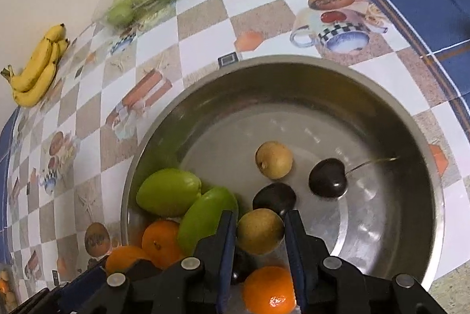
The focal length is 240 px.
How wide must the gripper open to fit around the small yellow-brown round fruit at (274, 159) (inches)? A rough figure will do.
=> ~1 inch
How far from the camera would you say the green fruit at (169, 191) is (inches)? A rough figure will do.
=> ~7 inches
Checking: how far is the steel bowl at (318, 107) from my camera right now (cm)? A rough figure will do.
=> ~18 centimeters
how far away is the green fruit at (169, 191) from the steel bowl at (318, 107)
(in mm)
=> ~130 millimeters
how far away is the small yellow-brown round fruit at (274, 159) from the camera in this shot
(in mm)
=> ~162 millimeters
